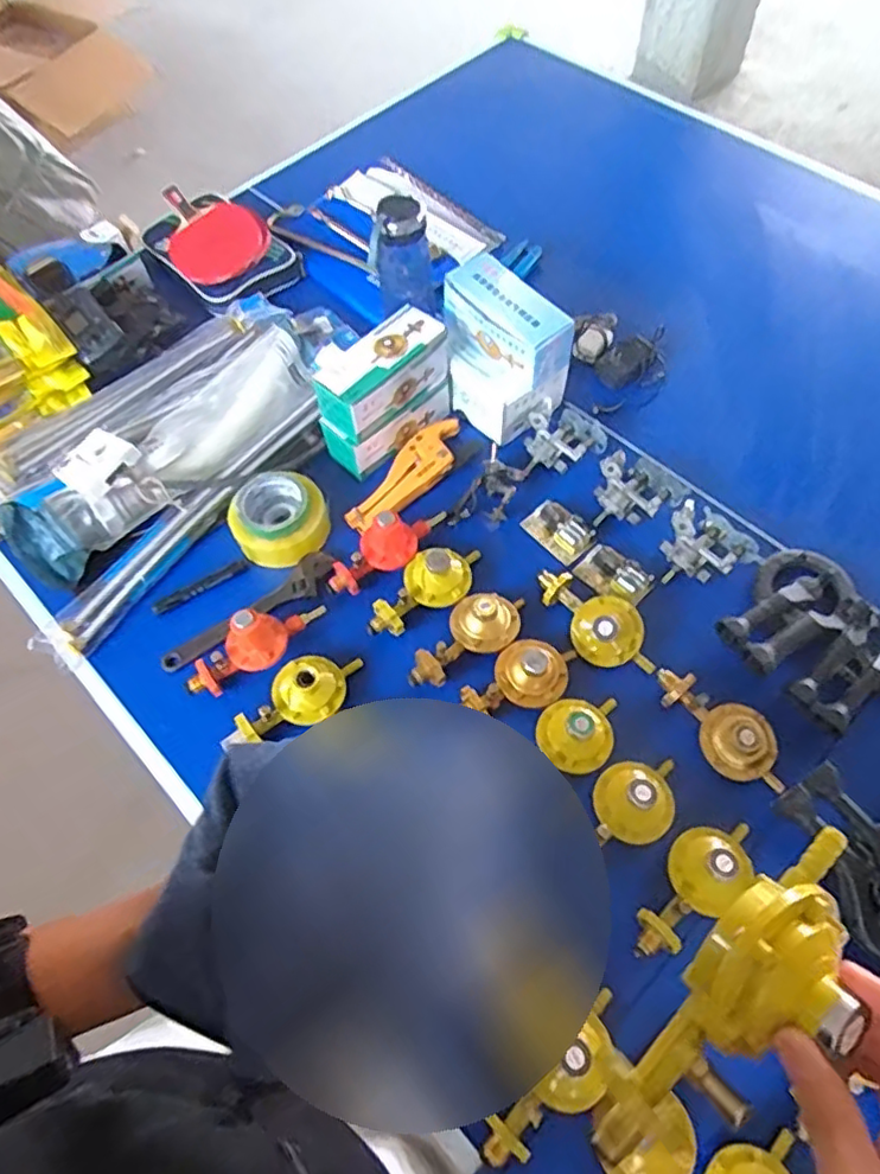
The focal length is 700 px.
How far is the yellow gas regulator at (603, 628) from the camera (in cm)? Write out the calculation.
Edges: (538, 575), (654, 672)
True size parallel to the image plane ≈ 18.1 cm
Apparent size = √((654 - 538)² + (672 - 575)²) = 151 px
Distance from the camera = focal length · true size / apparent size = 700 · 18.1 / 151 = 83.9 cm
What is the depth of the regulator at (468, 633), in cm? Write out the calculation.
Edges: (411, 683), (521, 599)
True size parallel to the image plane ≈ 16.6 cm
Apparent size = √((521 - 411)² + (683 - 599)²) = 138 px
Distance from the camera = focal length · true size / apparent size = 700 · 16.6 / 138 = 84.2 cm
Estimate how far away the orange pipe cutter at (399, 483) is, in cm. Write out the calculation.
Edges: (459, 423), (352, 529)
True size parallel to the image plane ≈ 21.2 cm
Apparent size = √((459 - 352)² + (529 - 423)²) = 151 px
Distance from the camera = focal length · true size / apparent size = 700 · 21.2 / 151 = 98.3 cm
